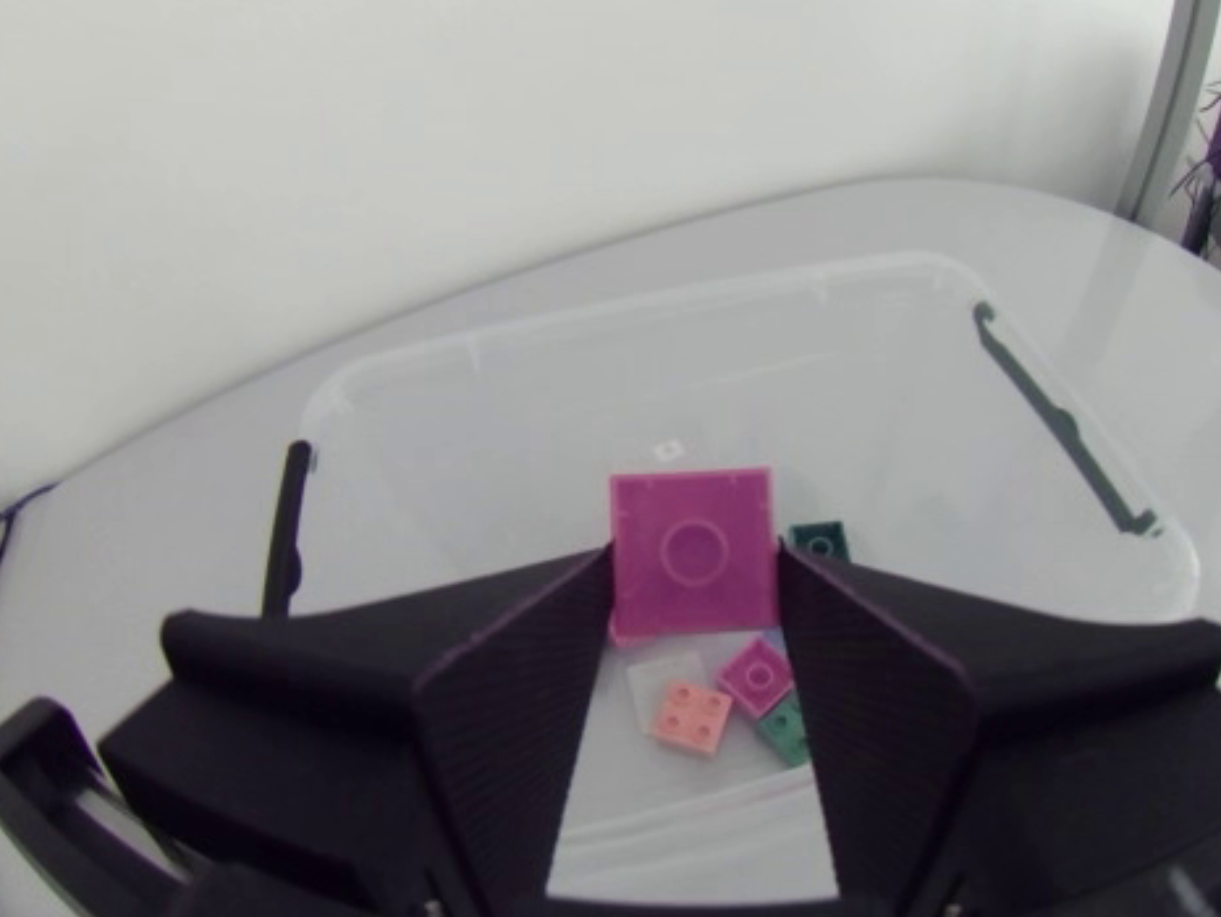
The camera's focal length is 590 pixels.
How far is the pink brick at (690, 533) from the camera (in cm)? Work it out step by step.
Physical size ≈ 3.1 cm
Opposite edges: (688, 474), (695, 636)
Apparent size = sqrt((695 - 688)^2 + (636 - 474)^2) = 162 px
Distance from the camera = focal length * physical size / apparent size = 590 * 3.1 / 162 = 11.3 cm
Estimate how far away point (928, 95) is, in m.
0.650
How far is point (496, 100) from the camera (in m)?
0.442
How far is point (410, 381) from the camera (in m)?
0.212
